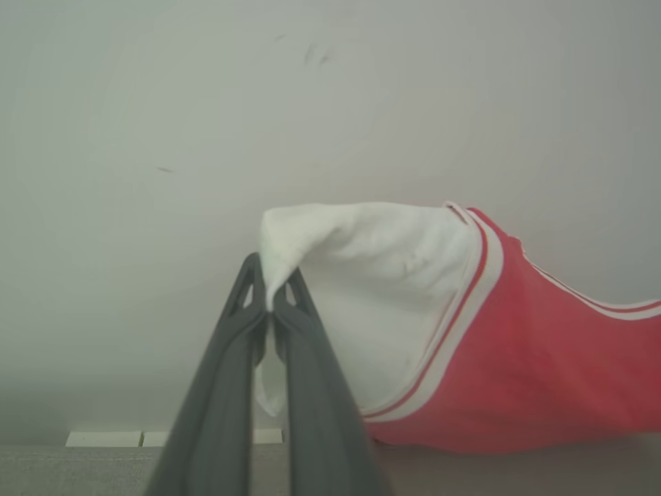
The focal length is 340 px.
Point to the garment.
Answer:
(534, 359)

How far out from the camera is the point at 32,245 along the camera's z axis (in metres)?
0.26

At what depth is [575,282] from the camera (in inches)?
15.44

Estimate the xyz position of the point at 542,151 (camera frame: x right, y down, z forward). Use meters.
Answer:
(0.182, -0.084, 0.309)

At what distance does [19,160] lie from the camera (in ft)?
0.75

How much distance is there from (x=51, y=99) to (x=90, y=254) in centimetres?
13.2

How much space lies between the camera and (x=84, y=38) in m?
0.20

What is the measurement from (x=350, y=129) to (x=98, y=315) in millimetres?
298

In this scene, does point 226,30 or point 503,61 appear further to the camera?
point 503,61

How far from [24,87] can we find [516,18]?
36.4 cm

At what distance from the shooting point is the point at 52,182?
0.795 feet

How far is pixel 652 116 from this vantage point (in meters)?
0.31

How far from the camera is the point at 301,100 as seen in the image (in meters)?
0.25

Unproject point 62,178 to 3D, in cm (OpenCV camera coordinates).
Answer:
(-21.6, -5.6, 24.3)

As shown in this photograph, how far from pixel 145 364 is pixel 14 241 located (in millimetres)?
178

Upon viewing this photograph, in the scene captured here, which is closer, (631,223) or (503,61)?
(503,61)

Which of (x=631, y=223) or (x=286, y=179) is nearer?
(x=286, y=179)

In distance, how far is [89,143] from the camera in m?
0.23
